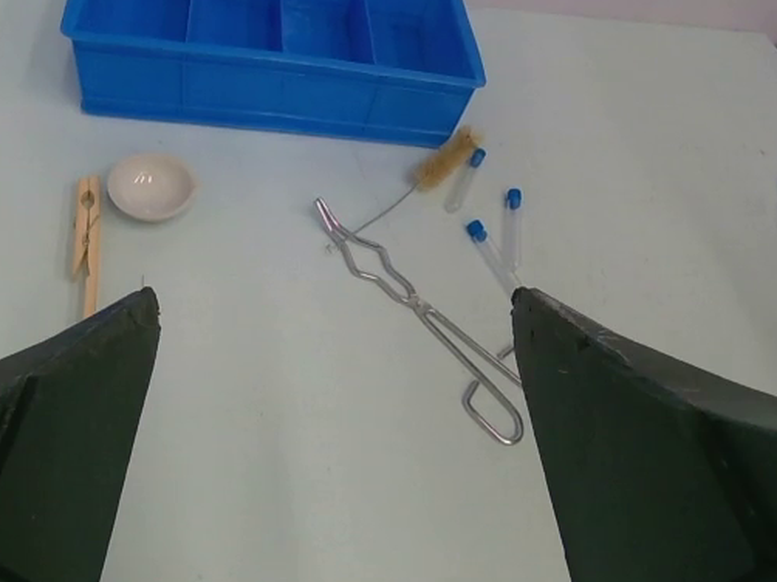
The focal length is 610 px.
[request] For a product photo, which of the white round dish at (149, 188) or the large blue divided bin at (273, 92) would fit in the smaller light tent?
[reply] the white round dish
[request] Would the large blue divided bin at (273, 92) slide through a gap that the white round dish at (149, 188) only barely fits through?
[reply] no
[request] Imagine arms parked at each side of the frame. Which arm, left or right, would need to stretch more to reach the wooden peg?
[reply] right
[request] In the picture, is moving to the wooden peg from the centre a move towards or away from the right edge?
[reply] away from
